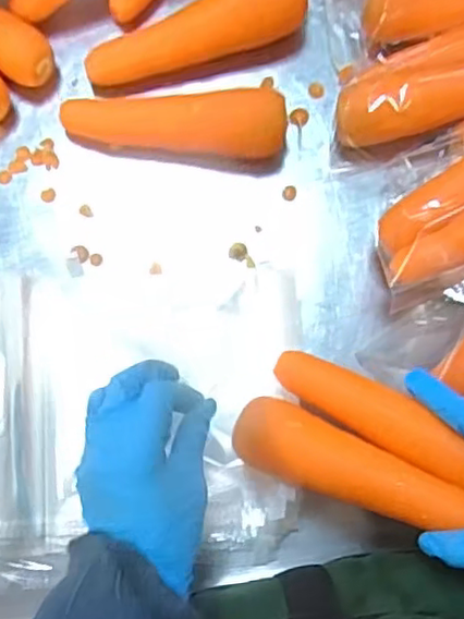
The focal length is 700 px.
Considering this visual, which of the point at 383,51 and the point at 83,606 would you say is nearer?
the point at 83,606

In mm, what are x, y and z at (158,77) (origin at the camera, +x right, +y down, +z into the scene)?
(-59, -176, 592)

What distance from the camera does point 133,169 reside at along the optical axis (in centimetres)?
57.3

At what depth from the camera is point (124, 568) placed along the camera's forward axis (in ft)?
1.19

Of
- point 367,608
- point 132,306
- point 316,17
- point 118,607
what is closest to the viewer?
point 118,607

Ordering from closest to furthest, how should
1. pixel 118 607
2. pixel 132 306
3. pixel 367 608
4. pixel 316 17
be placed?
1. pixel 118 607
2. pixel 367 608
3. pixel 132 306
4. pixel 316 17

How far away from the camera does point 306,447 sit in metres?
0.43

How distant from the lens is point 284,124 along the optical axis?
1.831 feet

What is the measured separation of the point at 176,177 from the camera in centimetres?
57.3

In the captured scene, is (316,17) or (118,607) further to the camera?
(316,17)

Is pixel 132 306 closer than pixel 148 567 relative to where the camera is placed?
No

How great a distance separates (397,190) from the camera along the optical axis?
55.0 cm

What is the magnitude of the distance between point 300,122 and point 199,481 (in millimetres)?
299

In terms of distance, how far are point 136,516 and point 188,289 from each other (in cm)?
21.1

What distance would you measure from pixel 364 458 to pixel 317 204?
0.21m

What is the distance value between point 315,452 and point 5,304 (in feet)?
0.82

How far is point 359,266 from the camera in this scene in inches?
21.66

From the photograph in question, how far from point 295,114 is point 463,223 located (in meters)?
0.17

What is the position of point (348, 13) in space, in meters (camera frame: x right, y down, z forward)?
(0.086, -0.218, 0.593)

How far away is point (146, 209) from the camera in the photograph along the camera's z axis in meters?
0.57

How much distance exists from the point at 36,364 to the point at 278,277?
19.3cm

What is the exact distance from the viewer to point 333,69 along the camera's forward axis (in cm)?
58.6

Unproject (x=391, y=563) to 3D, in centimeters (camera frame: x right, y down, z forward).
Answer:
(10.1, 16.0, 42.4)
